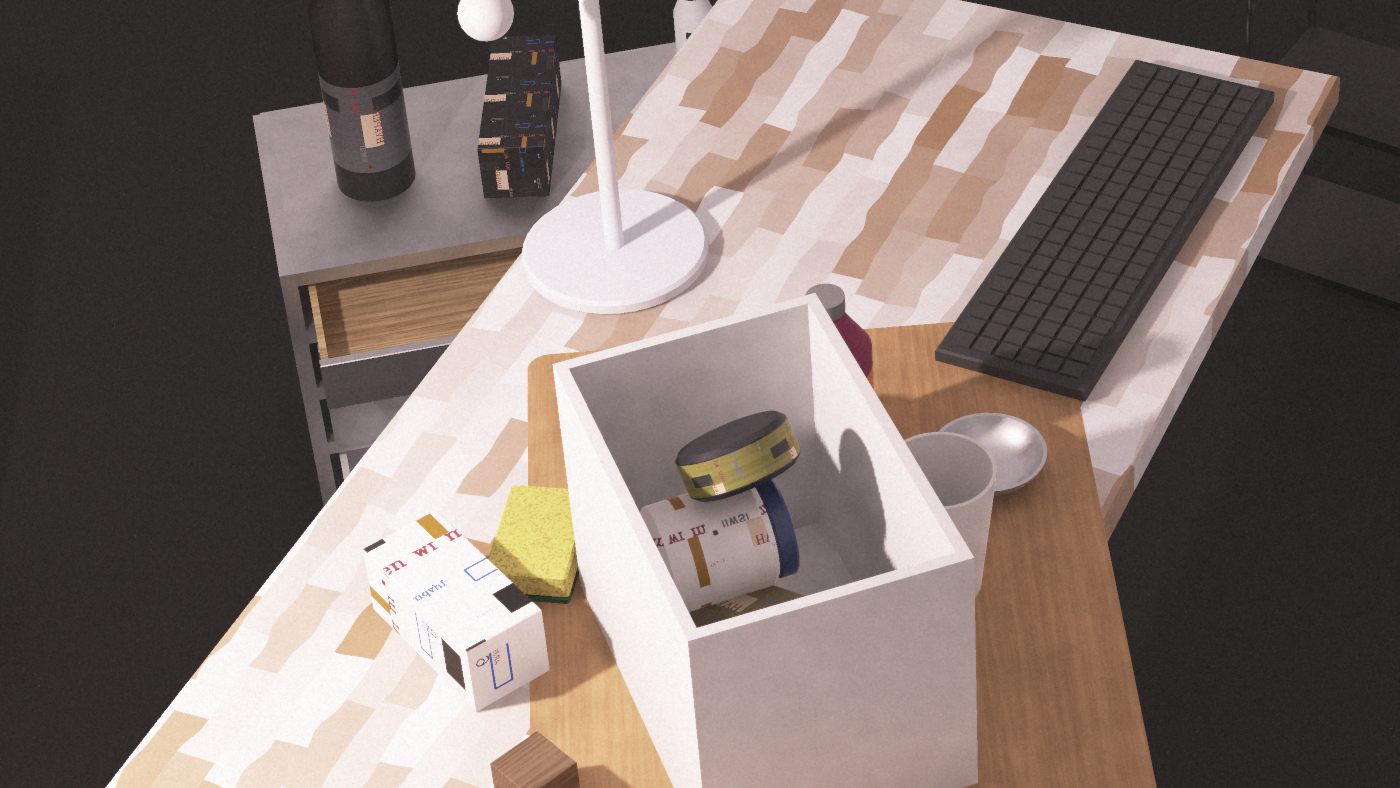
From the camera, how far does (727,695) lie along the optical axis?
217.4 cm

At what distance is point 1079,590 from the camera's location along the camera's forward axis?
2452mm

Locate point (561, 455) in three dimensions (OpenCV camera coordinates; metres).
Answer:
(-0.110, 0.049, 2.604)

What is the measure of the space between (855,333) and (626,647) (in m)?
0.309

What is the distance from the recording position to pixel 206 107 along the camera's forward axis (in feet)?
14.943

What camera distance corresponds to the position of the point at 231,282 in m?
4.257

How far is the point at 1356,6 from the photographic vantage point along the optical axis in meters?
4.553

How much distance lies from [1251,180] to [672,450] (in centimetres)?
66.4

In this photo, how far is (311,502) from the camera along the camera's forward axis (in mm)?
3927

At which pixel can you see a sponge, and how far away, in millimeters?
[537,543], 2488 millimeters

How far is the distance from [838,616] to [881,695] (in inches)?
3.55

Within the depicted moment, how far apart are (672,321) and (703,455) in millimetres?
444

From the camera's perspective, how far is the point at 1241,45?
4.502 m

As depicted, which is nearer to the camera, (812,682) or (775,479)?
(812,682)

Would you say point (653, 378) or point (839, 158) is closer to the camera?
point (653, 378)

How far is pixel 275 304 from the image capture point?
4216 millimetres

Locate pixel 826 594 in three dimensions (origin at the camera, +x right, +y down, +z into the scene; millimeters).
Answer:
(83, 131, 2154)

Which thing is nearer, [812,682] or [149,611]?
[812,682]

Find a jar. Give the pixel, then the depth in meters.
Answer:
[724, 543], 2.318 meters
